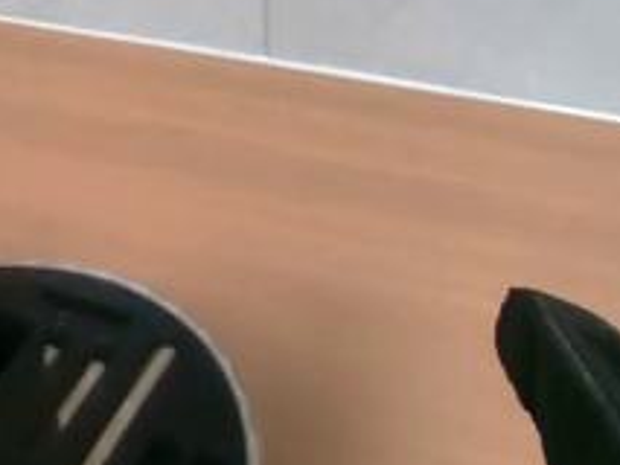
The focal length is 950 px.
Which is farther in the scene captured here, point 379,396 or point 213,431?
point 379,396

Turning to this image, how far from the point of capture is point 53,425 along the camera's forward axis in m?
0.27

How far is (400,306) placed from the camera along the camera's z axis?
60.2 centimetres

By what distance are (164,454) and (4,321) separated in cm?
7.1

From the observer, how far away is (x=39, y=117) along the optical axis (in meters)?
0.74

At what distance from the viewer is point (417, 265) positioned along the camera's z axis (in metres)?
0.63

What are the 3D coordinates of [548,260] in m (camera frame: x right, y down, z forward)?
(0.137, 0.019, 0.624)

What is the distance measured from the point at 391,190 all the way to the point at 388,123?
5.8cm

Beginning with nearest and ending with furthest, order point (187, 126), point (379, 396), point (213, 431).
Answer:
point (213, 431), point (379, 396), point (187, 126)

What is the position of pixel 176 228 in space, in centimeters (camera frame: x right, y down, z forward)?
(-9.1, -0.3, 65.5)

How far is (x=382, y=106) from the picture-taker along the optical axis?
0.72 m

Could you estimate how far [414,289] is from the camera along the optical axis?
61.5 centimetres

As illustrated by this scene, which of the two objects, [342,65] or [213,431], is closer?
[213,431]

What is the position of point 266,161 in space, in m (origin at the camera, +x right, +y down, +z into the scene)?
(-0.033, -0.050, 0.698)

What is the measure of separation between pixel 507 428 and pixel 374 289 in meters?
0.12

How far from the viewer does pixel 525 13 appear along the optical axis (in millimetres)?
668

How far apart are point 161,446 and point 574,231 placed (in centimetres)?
42.2

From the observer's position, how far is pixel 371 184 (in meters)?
0.68

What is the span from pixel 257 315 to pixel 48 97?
283 millimetres

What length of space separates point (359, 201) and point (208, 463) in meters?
0.42

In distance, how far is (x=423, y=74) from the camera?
28.02 inches

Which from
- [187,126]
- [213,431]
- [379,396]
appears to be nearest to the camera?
[213,431]
